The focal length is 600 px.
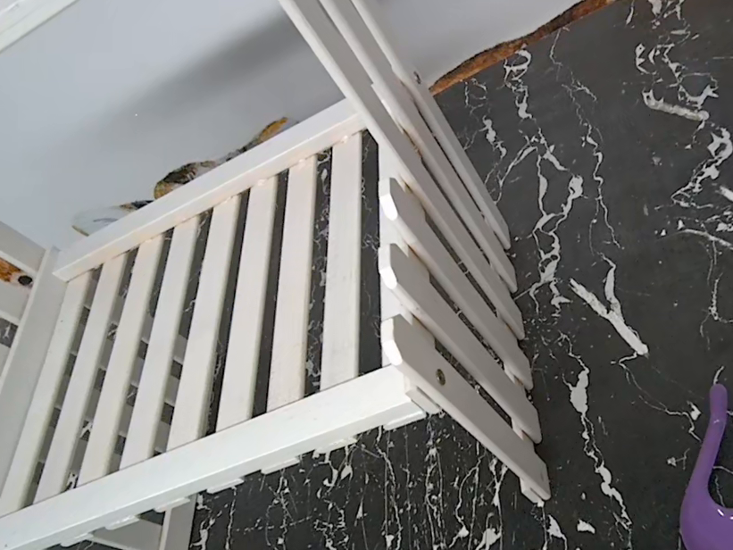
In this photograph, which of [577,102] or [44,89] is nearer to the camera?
[577,102]

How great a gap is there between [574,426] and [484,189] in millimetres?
169

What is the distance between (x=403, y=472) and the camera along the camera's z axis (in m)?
0.400

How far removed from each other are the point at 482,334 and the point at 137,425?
18.7 cm

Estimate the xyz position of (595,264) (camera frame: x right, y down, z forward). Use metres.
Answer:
(0.156, -0.008, 0.395)

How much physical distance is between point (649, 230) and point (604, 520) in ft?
0.616

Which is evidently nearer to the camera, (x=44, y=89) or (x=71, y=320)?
(x=71, y=320)

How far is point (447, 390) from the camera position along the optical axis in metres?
0.250

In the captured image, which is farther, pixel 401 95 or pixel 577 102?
pixel 577 102

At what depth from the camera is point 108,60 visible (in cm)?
66.6

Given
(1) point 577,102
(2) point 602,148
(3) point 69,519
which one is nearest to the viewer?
(3) point 69,519

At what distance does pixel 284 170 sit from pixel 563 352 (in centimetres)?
20.8

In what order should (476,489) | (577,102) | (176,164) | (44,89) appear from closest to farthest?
(476,489), (577,102), (44,89), (176,164)

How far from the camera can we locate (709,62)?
42.8 centimetres

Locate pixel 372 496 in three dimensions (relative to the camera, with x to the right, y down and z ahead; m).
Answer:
(0.005, 0.140, 0.404)

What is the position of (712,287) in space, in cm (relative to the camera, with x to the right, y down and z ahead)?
(21.1, 0.4, 33.2)

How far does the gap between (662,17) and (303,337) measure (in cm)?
39.6

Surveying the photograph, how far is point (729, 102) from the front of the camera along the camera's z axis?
1.304 feet

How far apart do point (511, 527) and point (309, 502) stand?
16.0 cm

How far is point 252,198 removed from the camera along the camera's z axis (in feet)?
1.368

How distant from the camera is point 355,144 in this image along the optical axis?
1.263ft

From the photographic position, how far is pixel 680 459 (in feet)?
0.954

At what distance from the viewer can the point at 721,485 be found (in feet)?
0.887
